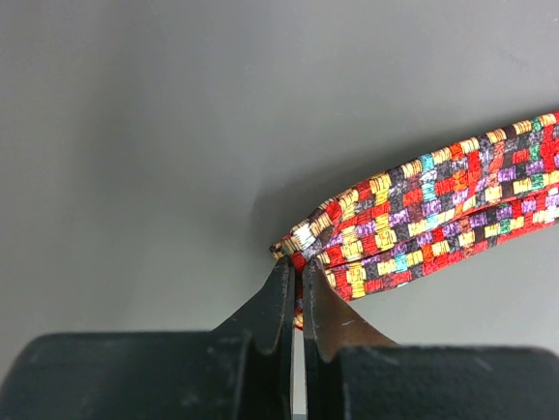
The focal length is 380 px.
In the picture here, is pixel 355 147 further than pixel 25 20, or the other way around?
pixel 355 147

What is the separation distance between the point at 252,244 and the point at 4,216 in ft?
0.27

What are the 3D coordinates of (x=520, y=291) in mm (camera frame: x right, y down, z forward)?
(130, 44, 196)

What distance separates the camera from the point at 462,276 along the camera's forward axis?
0.18 metres

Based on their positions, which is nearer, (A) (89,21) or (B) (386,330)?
(A) (89,21)

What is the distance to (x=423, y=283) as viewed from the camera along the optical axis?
0.18m

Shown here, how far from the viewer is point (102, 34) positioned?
11.7 cm

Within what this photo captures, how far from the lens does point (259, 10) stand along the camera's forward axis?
125mm

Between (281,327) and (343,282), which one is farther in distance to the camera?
(343,282)

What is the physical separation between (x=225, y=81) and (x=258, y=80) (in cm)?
1.1

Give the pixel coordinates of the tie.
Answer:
(436, 214)

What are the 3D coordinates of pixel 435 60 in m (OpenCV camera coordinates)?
(0.062, -0.059, 0.146)

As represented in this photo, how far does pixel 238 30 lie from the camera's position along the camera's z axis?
0.412ft

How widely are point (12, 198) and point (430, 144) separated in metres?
0.15

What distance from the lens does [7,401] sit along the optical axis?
1.25 inches

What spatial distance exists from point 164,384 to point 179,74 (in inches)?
4.45

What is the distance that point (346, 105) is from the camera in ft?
0.47

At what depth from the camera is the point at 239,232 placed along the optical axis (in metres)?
0.15
